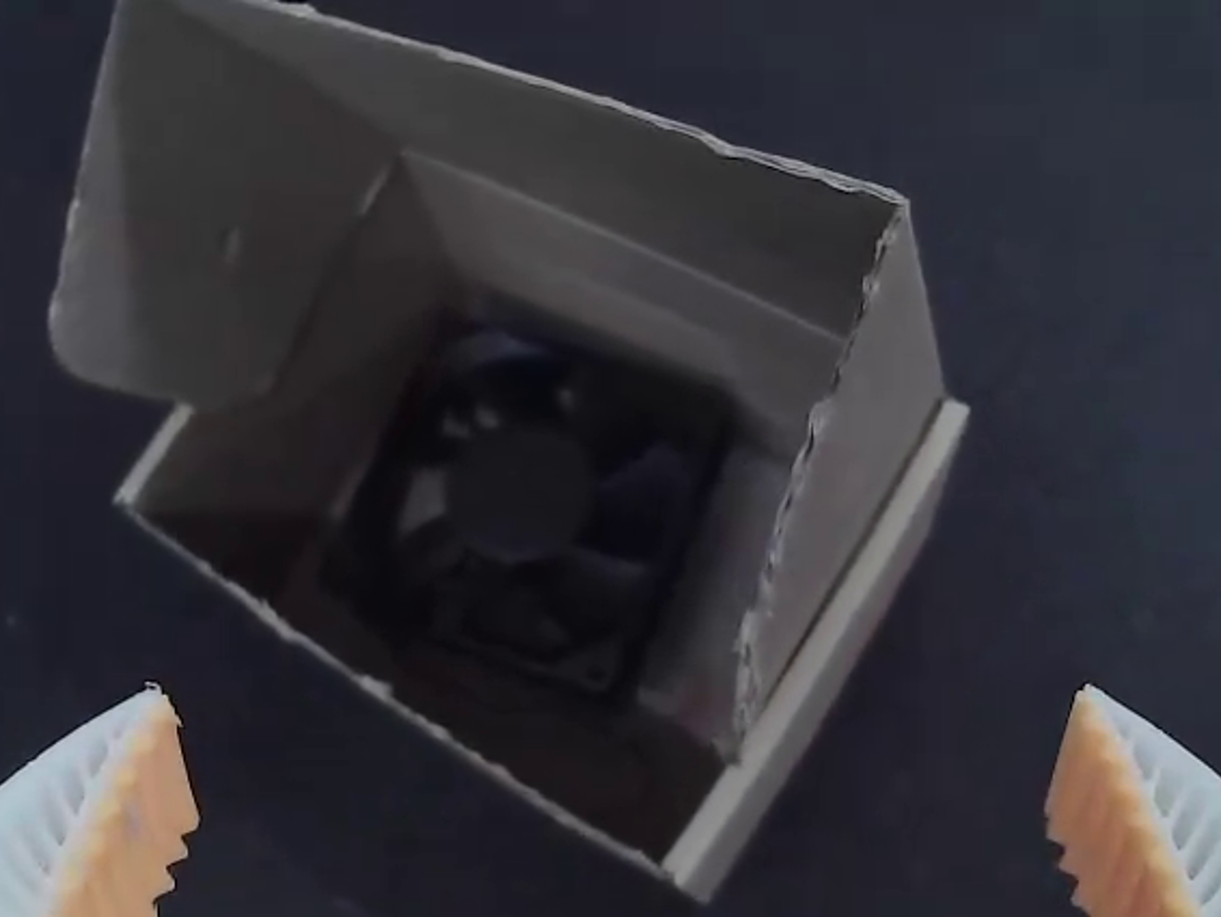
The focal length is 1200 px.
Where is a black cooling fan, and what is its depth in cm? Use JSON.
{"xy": [516, 529], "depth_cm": 34.1}
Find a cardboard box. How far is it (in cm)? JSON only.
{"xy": [311, 184], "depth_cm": 29.4}
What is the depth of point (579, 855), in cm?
33.4
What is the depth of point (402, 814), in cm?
34.6
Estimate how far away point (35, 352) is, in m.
0.437
